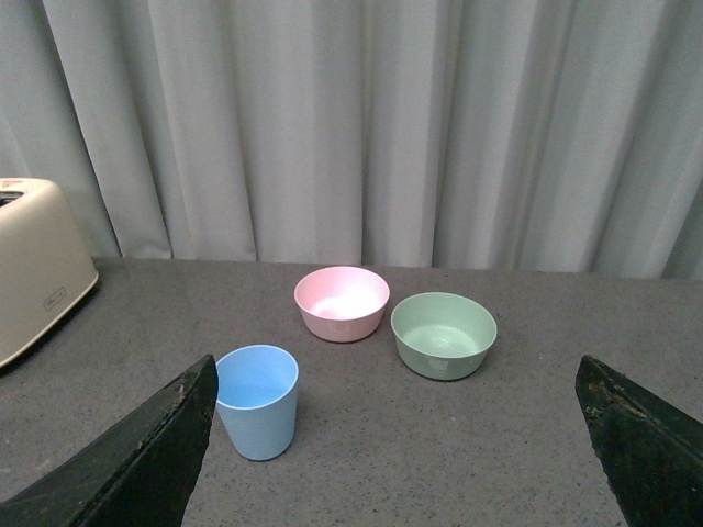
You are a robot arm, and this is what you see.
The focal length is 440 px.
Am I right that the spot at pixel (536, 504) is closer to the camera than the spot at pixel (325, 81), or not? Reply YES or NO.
YES
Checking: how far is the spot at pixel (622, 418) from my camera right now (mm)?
84
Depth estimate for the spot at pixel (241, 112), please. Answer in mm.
603
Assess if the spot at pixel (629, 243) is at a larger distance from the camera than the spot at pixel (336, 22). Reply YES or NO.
YES
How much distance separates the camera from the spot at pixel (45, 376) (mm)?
496
